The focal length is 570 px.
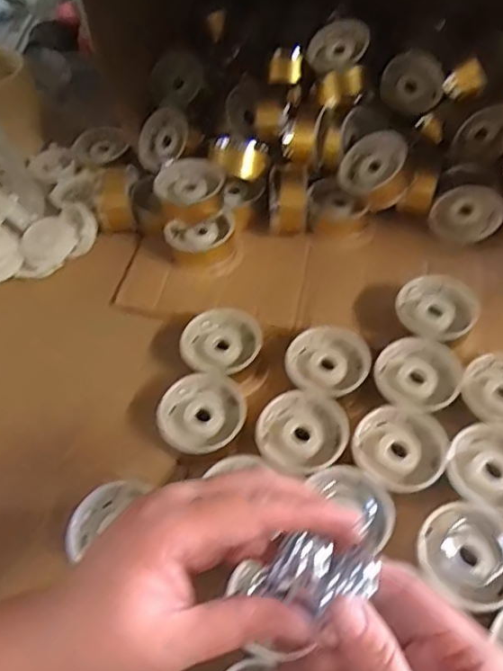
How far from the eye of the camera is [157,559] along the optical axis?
0.774 feet

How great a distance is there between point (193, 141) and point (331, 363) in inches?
11.54

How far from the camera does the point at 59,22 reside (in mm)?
743

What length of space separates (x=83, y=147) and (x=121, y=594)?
0.592 metres

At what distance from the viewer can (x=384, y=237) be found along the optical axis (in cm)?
58.1

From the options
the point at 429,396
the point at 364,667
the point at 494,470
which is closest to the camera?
the point at 364,667

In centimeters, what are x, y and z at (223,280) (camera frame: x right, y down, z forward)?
(-2.8, -5.5, 56.9)

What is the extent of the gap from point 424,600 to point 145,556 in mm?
127

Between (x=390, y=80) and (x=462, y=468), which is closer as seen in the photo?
(x=462, y=468)

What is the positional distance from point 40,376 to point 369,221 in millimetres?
356

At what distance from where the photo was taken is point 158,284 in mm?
570

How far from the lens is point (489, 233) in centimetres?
57.5

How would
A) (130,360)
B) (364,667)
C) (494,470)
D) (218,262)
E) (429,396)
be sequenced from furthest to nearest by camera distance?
(218,262) → (130,360) → (429,396) → (494,470) → (364,667)

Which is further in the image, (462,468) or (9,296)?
(9,296)

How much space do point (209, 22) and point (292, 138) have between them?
0.781ft

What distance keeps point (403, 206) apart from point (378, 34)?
290 millimetres

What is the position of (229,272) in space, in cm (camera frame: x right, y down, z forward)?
(-2.2, -6.3, 57.4)

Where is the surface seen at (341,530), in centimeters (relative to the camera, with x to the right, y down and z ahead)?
(3.9, 8.5, 25.1)

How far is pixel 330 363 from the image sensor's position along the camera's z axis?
484 millimetres

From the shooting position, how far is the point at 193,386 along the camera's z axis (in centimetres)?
47.2

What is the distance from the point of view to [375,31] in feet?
2.382

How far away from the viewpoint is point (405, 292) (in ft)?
1.671

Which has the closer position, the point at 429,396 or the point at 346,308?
the point at 429,396
